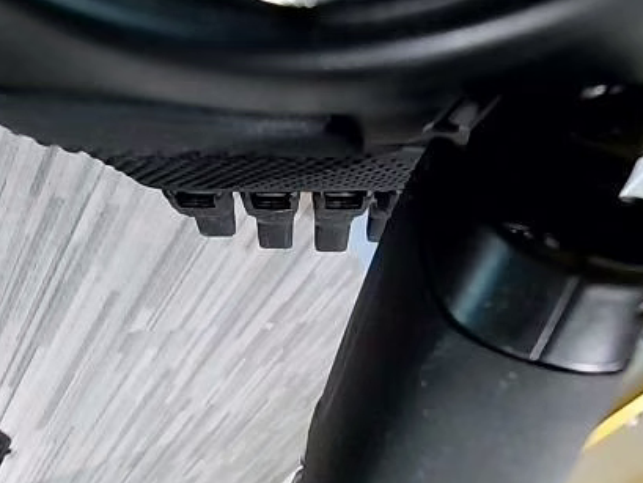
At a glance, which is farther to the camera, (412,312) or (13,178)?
(13,178)

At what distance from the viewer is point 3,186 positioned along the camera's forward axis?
68.7 centimetres

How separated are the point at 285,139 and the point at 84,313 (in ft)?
3.34

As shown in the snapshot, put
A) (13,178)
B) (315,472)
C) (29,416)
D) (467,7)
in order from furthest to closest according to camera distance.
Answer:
1. (29,416)
2. (13,178)
3. (315,472)
4. (467,7)

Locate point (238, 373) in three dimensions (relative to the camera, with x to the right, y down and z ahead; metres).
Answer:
(-0.268, 0.430, 1.508)

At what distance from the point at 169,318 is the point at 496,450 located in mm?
1141

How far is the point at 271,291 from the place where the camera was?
1.31m

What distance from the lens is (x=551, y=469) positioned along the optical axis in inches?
2.14

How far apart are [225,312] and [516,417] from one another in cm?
123.0

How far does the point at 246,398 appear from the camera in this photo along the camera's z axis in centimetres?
167.9

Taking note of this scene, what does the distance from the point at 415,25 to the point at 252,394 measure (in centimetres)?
175.9

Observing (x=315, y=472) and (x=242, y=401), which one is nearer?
(x=315, y=472)

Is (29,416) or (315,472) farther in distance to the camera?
(29,416)

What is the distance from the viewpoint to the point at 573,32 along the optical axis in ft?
0.15

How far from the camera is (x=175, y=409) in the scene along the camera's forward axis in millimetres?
1416

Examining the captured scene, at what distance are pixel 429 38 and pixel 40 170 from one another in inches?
30.80

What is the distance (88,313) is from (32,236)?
9.51 inches

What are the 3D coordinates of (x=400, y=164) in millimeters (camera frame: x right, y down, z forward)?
(14, -13, 84)

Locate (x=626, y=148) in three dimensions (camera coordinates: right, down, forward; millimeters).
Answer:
(34, -10, 54)

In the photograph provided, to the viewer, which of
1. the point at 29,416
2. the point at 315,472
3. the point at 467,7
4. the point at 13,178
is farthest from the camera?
the point at 29,416

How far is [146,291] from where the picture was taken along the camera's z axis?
1015mm

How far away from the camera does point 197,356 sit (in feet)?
4.22

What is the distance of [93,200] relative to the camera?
79.2 centimetres
